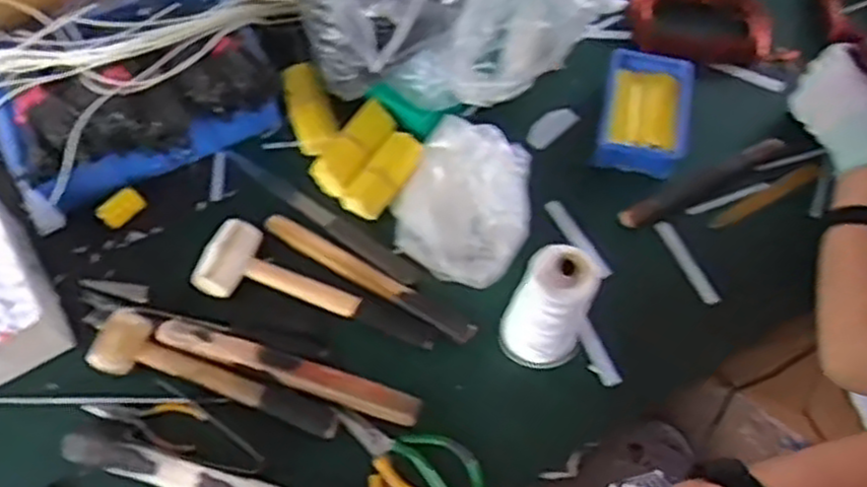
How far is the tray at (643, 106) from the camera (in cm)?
95.4
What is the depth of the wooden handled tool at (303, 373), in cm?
79.8
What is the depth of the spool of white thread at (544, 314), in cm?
77.0
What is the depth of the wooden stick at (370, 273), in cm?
85.3
